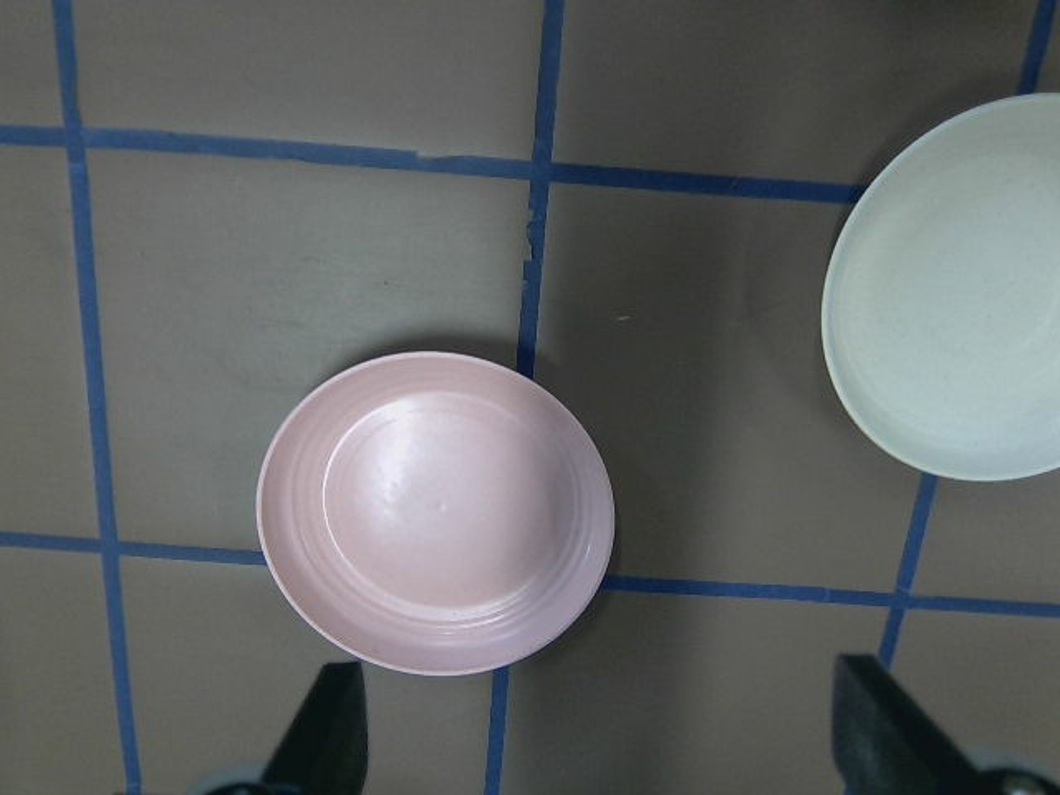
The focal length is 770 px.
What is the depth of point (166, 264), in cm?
41.5
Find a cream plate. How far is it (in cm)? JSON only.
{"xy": [953, 290], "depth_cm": 41.3}
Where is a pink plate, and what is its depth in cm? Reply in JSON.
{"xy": [434, 515], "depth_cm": 45.8}
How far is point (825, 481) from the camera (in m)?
0.45
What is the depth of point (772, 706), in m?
0.50
